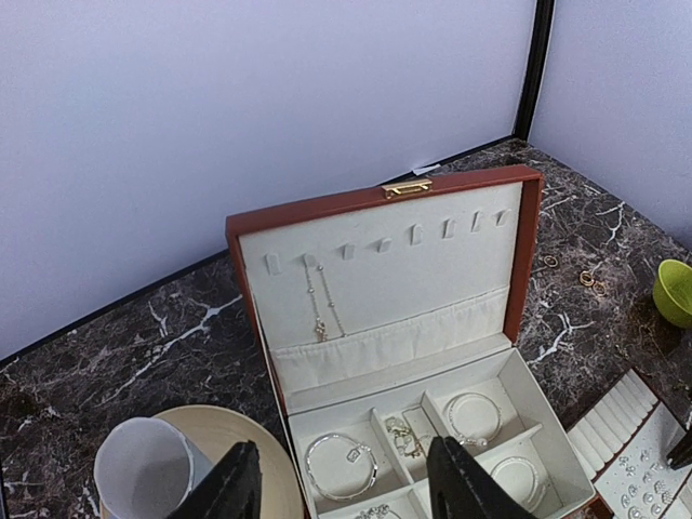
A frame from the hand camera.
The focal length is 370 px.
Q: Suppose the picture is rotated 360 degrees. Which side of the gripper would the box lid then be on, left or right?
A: right
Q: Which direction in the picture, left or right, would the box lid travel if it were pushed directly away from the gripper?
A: right
